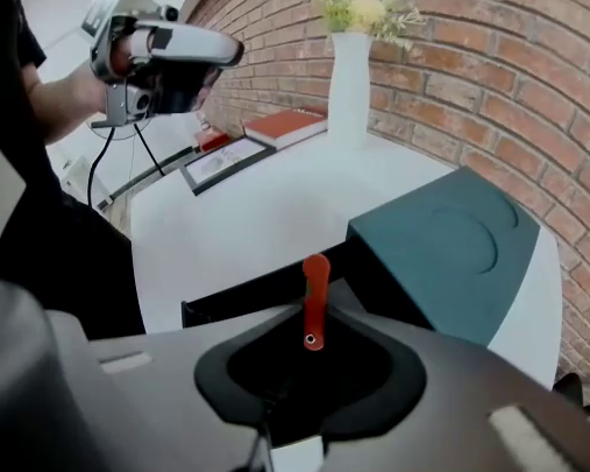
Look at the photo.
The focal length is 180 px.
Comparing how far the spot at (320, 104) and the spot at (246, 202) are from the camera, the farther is the spot at (320, 104).
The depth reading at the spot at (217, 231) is 26 cm.
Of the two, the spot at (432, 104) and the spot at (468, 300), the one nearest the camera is the spot at (468, 300).
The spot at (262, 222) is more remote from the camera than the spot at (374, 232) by 12 cm.
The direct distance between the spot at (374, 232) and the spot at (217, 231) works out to 22 cm.
